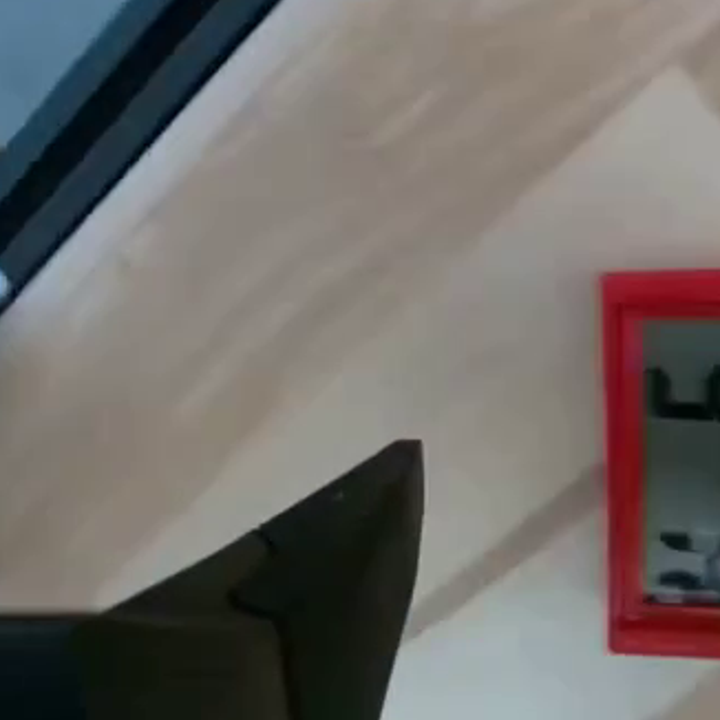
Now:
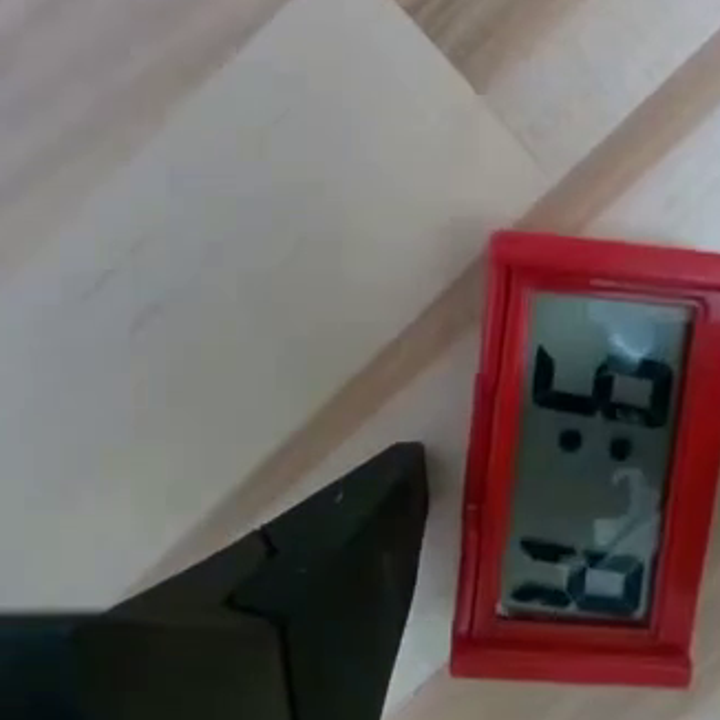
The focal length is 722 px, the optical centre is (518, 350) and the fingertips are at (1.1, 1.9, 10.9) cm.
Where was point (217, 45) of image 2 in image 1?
[553, 150]
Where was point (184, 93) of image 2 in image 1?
[517, 193]
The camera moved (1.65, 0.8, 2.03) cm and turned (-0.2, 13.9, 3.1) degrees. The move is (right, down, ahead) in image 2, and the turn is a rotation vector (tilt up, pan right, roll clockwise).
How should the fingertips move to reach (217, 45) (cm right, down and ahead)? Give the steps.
Same point in image 1: (553, 150)
Lens distortion: small
Corrected for the turn = (553, 150) rotated by (0.2, -13.9, -3.1) degrees = (365, 146)
Disparity in x = 365 − 217 = 148 px
Pixels from centre = 365 − 518 = -153 px
Depth = (focal length × move right − pixels from centre × move ahead) / disparity = (722 × 1.65 − (-153) × 2.03) / 148 = (1191.3 − (-310.59)) / 148 = 1501.89 / 148 = 10.1 cm
Right of the camera = (x − centre x) × depth / focal length = (217 − 518) × 10.1 / 722 = -4.2 cm
Down from the camera = (y − centre y) × depth / focal length = (45 − 350) × 10.1 / 722 = -4.3 cm
Offset = (right, down, depth) − fingertips = (-4.2, -4.3, 10.1) − (1.1, 1.9, 10.9) = (-5.3, -6.2, -0.8) cm
Would the fingertips close on that exact spot? no
